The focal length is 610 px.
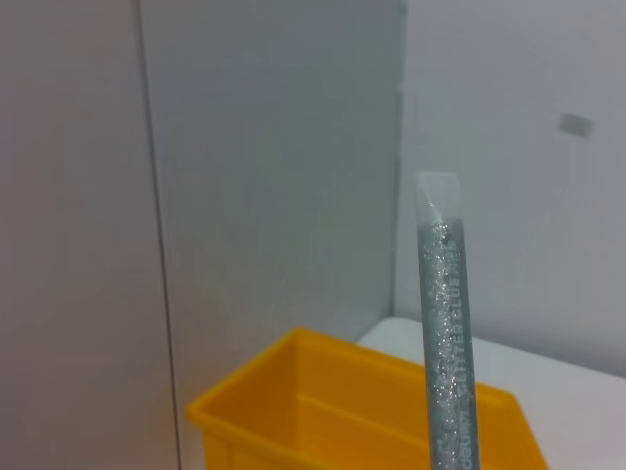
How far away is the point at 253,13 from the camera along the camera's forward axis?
1.594 ft

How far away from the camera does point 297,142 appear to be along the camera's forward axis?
0.57 meters

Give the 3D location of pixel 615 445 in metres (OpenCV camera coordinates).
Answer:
(0.278, 0.194, 0.569)

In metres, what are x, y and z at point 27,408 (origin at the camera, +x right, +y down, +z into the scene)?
(-0.172, 0.105, 0.370)

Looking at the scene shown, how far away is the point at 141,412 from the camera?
0.45m

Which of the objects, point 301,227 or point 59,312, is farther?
point 301,227

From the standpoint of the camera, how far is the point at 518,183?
0.71 meters

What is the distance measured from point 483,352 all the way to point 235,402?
1.261 feet

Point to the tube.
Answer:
(445, 326)

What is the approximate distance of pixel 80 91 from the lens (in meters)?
0.36

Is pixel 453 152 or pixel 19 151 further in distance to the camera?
pixel 453 152

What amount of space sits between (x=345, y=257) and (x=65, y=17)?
41.7 cm

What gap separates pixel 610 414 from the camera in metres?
0.61

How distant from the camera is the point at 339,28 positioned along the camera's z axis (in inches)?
23.60

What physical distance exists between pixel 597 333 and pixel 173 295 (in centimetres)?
50.8

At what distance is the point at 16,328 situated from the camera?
0.35 meters

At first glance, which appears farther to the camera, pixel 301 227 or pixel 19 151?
pixel 301 227

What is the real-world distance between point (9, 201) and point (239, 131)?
0.661 ft
